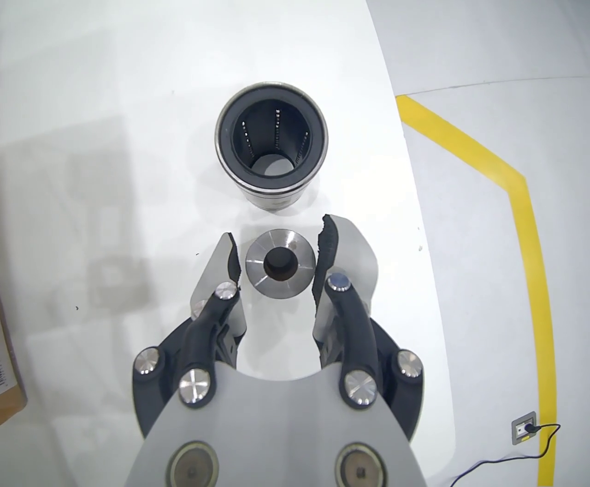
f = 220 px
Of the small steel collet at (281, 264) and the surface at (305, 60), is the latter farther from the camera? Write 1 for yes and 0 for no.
1
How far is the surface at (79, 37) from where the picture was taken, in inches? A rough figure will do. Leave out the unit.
6
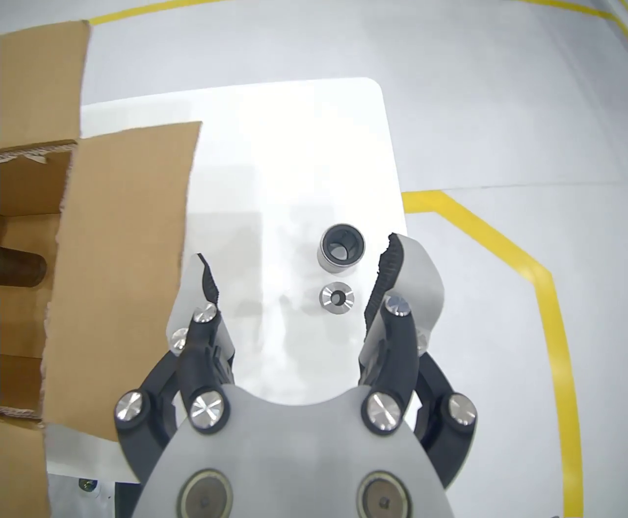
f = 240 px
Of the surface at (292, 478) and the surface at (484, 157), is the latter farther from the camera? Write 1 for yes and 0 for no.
1
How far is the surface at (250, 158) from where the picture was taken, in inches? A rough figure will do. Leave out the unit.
14
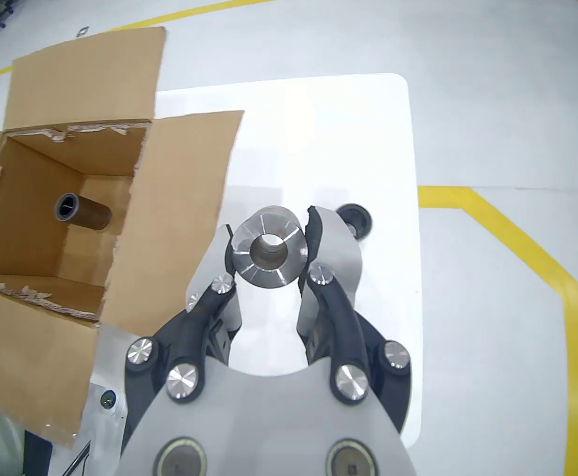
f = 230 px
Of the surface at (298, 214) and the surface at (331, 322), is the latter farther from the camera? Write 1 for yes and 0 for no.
0
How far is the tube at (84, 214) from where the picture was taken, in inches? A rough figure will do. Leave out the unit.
14
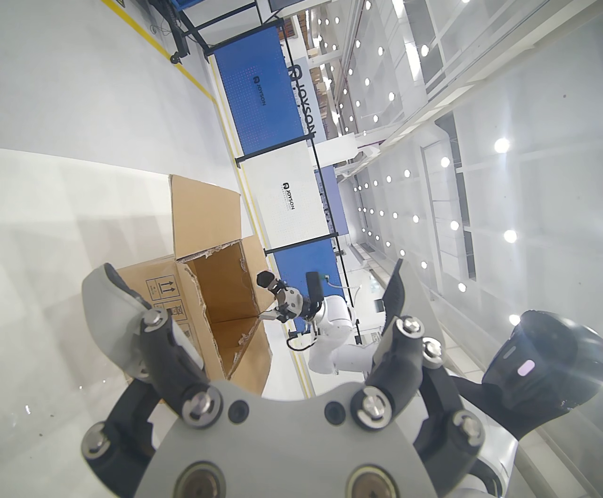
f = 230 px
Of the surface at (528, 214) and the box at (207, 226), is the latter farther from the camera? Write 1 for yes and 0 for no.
0
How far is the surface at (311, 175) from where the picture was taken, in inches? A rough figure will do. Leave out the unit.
120
